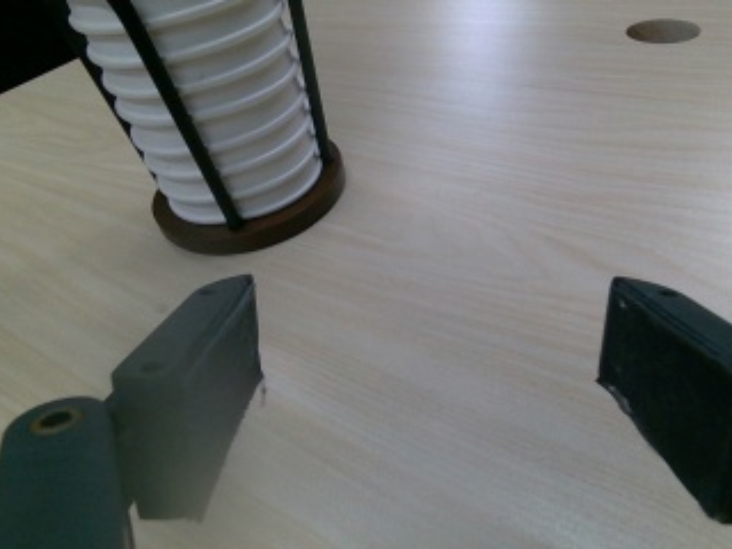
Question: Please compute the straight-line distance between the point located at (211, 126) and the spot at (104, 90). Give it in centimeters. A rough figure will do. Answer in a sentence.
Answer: The distance of the point located at (211, 126) from the spot at (104, 90) is about 6 cm.

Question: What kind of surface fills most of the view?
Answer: A light wood-grain tabletop

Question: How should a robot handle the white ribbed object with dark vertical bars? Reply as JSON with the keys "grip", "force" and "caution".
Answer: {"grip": "close around the dark bars or the base", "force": "gentle", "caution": "avoid squashing the white ribbed part, and keep it from tipping"}

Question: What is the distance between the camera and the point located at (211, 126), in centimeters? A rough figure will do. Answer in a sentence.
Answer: The point located at (211, 126) appears at a camera distance of 21 cm.

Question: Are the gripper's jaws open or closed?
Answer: Open

